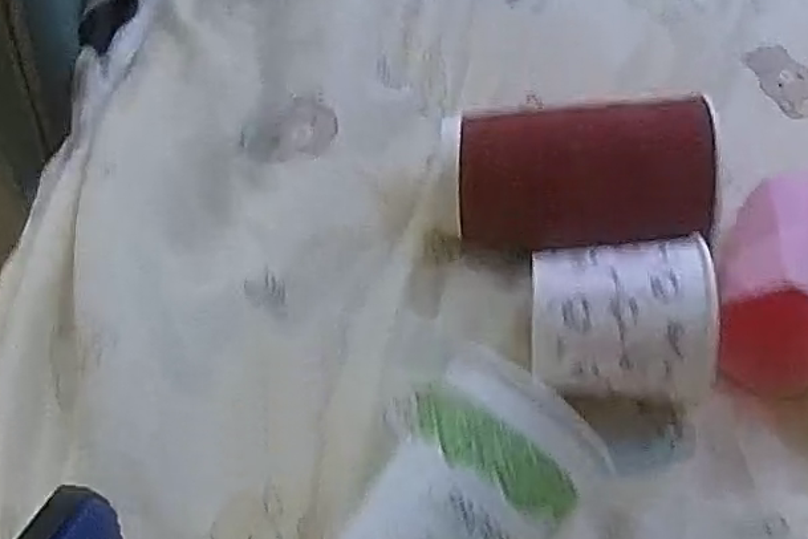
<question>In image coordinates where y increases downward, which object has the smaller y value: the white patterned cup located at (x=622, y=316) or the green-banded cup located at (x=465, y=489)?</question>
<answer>The white patterned cup</answer>
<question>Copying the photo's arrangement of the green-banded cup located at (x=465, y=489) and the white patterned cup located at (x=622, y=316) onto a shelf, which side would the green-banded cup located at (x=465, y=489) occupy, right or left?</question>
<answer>Left</answer>
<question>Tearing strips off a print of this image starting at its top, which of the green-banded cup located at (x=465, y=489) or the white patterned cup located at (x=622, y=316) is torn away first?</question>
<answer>The white patterned cup</answer>
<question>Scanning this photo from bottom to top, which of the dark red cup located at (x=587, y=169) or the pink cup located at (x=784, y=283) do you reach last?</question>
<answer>The dark red cup</answer>
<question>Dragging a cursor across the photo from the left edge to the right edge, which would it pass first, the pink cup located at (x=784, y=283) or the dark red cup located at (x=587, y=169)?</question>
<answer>The dark red cup</answer>
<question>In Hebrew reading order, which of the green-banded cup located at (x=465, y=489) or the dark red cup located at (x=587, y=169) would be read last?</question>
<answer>The green-banded cup</answer>
